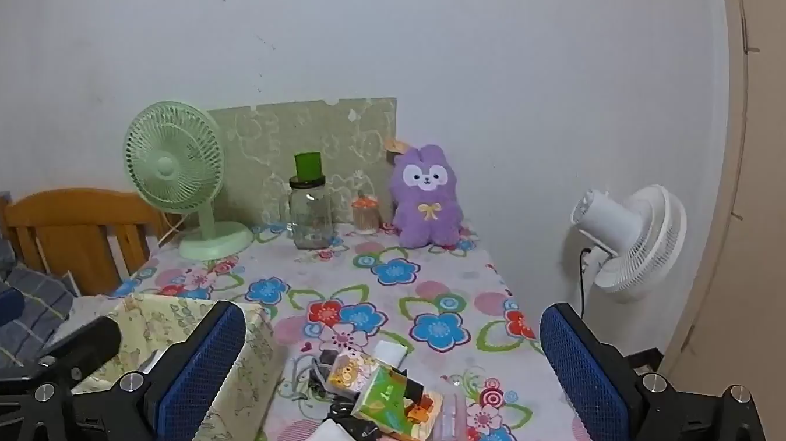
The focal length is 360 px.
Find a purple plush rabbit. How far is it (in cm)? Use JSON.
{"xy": [428, 215], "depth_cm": 68.4}
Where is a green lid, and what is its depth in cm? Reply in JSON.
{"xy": [308, 165], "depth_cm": 65.7}
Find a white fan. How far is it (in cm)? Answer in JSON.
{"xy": [638, 236], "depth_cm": 64.4}
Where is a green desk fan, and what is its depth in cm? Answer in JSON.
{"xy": [172, 139], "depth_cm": 53.2}
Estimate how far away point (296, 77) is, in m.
0.725
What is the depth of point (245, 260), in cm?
65.7
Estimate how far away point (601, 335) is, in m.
1.013
